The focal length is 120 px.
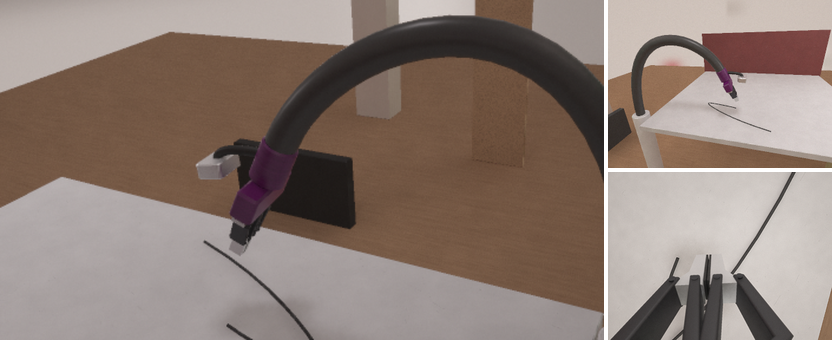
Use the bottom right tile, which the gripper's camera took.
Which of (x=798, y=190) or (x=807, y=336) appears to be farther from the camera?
(x=807, y=336)

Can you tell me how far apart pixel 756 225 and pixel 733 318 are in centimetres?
16.6

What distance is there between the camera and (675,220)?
0.672ft

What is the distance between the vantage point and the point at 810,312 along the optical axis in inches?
8.40

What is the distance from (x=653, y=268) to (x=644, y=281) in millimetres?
30

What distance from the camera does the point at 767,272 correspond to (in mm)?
209

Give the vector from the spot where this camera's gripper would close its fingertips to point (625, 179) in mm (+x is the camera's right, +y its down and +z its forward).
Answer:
(-144, -132, 84)

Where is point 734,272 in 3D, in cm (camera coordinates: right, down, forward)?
(2.4, 2.7, 20.6)

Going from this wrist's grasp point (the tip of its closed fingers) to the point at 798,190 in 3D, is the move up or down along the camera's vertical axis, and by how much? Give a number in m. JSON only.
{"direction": "up", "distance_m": 0.109}

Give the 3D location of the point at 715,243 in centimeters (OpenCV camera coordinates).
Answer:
(-0.8, -2.1, 20.7)

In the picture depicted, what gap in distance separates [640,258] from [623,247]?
3.4 centimetres

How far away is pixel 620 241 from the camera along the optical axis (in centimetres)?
21.4

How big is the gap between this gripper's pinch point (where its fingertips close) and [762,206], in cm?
14.1

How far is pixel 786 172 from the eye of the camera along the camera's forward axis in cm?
18.9

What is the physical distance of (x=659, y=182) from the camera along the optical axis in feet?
0.65

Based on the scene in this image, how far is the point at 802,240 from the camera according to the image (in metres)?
0.20

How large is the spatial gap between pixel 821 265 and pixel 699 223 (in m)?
0.21

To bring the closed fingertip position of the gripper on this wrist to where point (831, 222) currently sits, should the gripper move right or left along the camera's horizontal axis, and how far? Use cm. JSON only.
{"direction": "right", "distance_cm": 18.6}

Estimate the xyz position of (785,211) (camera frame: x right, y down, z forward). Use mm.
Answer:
(104, -71, 195)

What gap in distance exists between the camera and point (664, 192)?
0.657 feet

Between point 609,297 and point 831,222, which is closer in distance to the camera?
point 831,222

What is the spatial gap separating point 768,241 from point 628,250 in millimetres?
241

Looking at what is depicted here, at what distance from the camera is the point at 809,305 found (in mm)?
212

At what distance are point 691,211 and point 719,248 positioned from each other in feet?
0.25
